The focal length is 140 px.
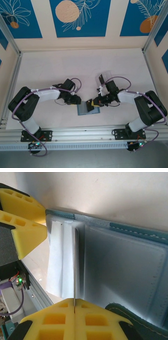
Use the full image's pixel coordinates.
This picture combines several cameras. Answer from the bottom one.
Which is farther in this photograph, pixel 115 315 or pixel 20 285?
pixel 20 285

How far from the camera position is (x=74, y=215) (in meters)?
0.13

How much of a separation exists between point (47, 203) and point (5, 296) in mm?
780

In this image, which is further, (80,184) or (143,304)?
(80,184)

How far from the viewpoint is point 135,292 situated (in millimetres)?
93

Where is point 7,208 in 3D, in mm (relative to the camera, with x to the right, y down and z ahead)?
(-94, -58, 160)

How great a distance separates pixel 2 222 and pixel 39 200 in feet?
0.26

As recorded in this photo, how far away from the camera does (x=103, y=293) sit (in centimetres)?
12.0

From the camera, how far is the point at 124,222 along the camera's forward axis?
91 mm

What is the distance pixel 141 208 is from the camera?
0.08 metres

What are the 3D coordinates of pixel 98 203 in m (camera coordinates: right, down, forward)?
(0.011, -0.039, 0.102)

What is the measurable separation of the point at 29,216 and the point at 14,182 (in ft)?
0.40

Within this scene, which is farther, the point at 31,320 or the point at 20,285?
the point at 20,285

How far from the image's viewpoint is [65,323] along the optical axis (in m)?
0.06

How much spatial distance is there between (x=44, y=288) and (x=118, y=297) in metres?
0.21

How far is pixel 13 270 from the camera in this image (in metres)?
0.42

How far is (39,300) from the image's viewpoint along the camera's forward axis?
0.35m
